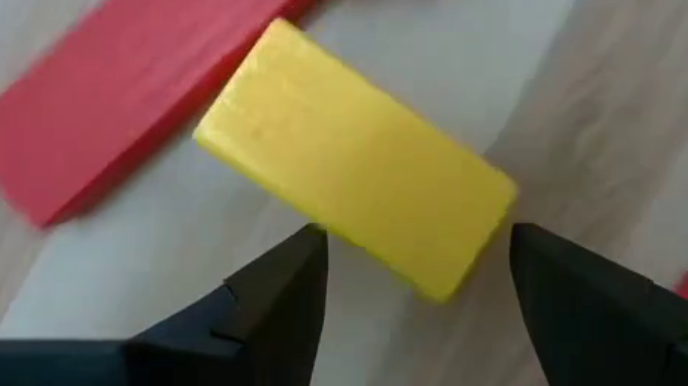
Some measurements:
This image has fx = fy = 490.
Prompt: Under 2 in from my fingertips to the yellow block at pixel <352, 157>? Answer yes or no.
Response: yes

